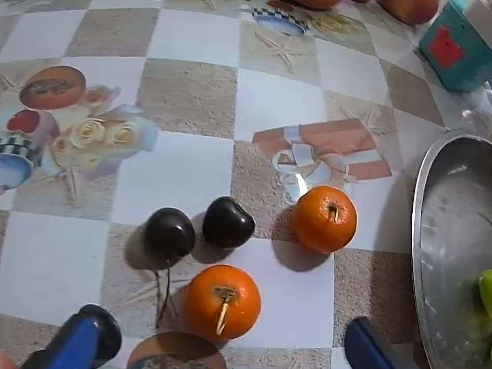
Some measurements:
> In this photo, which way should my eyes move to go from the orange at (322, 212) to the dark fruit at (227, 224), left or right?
Left.
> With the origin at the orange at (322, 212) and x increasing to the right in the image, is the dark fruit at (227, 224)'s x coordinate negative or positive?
Negative.
